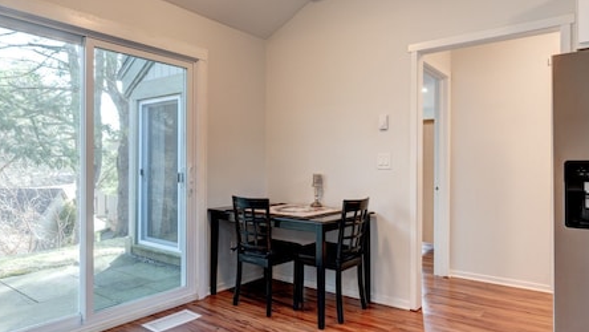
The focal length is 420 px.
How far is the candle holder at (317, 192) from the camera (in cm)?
388.3
